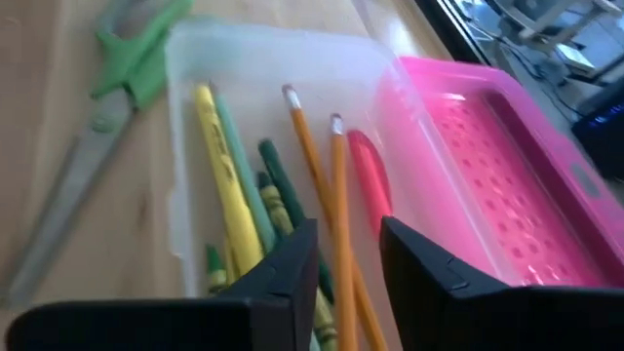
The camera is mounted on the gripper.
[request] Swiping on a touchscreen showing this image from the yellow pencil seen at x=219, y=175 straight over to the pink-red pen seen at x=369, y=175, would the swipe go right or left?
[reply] right
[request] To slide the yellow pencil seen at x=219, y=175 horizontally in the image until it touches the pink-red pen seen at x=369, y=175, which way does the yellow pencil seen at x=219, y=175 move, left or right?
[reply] right
